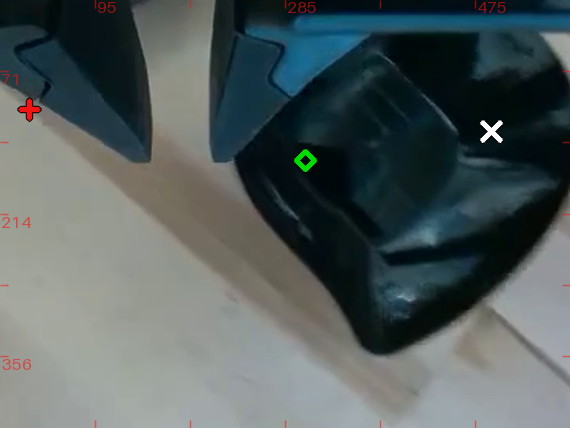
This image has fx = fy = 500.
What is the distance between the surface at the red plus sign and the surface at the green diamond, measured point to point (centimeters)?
Just about 7.6cm.
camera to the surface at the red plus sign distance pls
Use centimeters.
Depth: 12.7cm.
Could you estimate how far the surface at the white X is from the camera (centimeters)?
It's 13.3cm away.
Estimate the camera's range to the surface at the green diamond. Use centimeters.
Roughly 13.3cm from the viewpoint.
